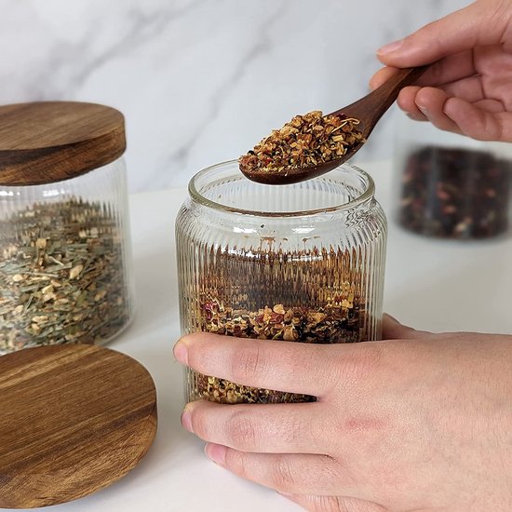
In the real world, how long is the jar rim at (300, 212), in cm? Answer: Approximately 7.0 centimetres.
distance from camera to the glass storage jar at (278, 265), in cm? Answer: Approximately 46.1 centimetres.
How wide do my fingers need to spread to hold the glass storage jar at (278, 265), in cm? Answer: Approximately 8.6 centimetres.
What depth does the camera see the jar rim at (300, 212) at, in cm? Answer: Approximately 45.6 centimetres.
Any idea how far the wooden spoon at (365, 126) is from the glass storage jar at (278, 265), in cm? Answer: Approximately 10.8 centimetres.
